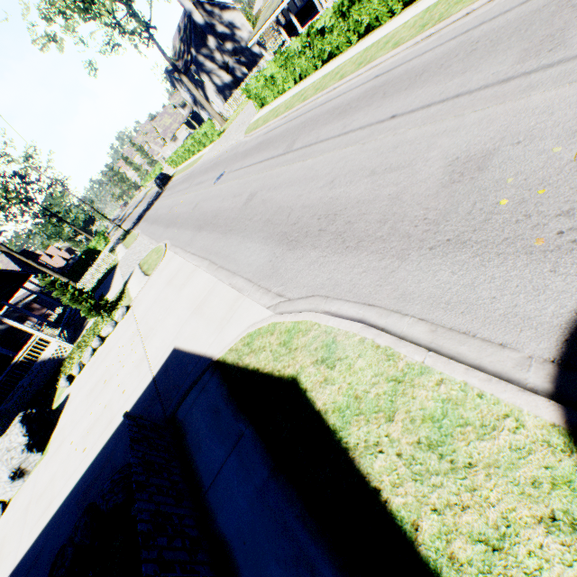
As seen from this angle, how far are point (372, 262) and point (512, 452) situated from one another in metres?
2.99

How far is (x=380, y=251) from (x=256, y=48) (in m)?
50.3

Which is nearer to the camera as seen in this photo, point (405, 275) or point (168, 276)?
point (405, 275)

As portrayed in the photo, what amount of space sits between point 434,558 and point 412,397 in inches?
49.2

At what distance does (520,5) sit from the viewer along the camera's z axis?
6.07 metres

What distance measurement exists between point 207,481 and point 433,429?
335 cm

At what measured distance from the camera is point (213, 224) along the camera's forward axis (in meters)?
12.5

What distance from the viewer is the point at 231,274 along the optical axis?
8.16 metres

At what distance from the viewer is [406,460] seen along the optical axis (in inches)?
108

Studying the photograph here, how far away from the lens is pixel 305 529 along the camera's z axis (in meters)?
3.00

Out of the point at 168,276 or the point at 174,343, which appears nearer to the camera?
the point at 174,343

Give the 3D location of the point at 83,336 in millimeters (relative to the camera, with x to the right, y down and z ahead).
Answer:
(-12852, 3022, 18078)

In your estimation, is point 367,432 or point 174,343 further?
point 174,343

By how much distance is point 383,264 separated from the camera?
4.52 metres

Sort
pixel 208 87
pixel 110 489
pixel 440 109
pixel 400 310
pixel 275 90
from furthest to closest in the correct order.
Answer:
1. pixel 208 87
2. pixel 275 90
3. pixel 440 109
4. pixel 110 489
5. pixel 400 310

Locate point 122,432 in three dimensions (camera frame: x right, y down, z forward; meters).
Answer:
(-4.17, 3.60, 7.23)

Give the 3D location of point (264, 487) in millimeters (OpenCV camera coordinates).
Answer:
(-298, 2476, 3594)

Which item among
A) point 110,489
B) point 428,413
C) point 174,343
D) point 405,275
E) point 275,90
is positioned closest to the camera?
point 428,413

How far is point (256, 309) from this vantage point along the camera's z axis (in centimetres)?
622

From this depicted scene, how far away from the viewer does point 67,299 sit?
1510 cm

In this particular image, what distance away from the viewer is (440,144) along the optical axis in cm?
522

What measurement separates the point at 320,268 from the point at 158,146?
84.9m

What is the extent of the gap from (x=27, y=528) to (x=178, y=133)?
69508 mm
